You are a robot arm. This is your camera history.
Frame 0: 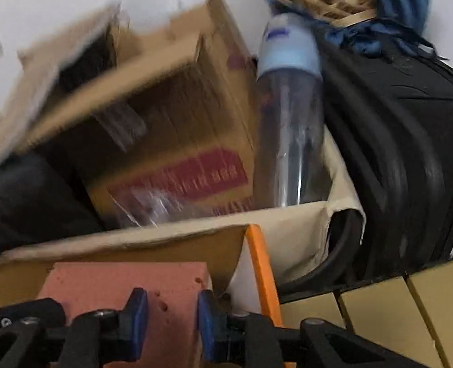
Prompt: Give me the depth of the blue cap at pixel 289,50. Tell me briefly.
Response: Around 332 mm.

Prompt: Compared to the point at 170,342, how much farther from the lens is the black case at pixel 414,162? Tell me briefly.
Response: 86 mm more distance.

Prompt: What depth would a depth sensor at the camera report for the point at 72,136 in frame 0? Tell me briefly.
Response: It's roughly 354 mm from the lens.

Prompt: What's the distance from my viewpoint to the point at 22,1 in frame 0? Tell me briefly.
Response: Roughly 550 mm.

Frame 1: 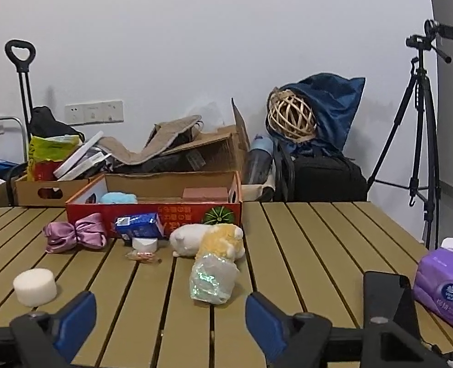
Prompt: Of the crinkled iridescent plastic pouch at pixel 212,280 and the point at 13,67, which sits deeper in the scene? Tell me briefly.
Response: That would be the point at 13,67.

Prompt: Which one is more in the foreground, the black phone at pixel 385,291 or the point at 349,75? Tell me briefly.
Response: the black phone at pixel 385,291

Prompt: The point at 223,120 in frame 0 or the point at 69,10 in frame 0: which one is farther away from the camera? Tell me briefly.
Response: The point at 69,10 in frame 0, I'd say.

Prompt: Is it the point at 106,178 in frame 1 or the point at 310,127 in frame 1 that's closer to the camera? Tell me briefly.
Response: The point at 106,178 in frame 1 is in front.

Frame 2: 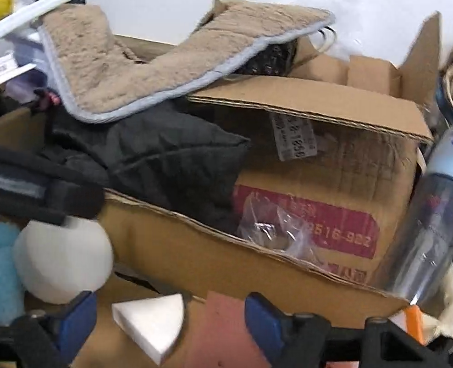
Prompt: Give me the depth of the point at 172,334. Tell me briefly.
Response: That's 179 mm.

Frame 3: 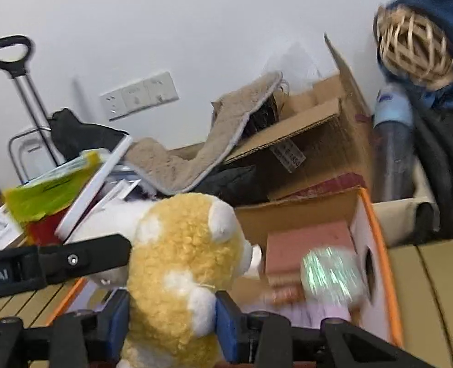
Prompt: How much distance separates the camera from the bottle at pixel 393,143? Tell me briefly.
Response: Roughly 480 mm from the viewpoint.

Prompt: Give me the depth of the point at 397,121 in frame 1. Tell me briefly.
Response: Maybe 1127 mm.

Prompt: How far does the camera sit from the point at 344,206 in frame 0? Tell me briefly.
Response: Depth: 266 mm.

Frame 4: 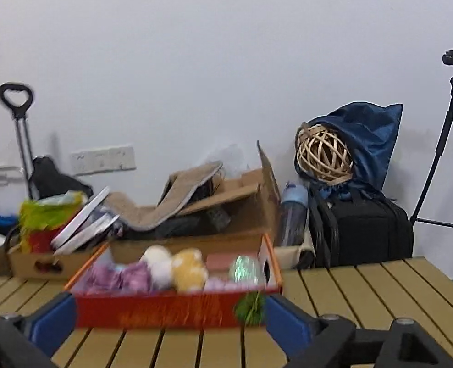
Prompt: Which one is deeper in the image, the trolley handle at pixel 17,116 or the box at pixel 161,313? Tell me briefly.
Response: The trolley handle is farther.

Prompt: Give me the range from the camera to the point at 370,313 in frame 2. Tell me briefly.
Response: 186 mm.

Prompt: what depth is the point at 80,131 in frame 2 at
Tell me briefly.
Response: 242 mm, roughly.

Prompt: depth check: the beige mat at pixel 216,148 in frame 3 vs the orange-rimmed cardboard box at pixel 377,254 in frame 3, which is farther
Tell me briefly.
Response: The beige mat sits farther back.

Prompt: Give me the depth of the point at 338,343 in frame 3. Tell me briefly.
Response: Its depth is about 77 mm.

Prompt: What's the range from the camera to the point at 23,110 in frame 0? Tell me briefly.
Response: Maybe 298 mm.

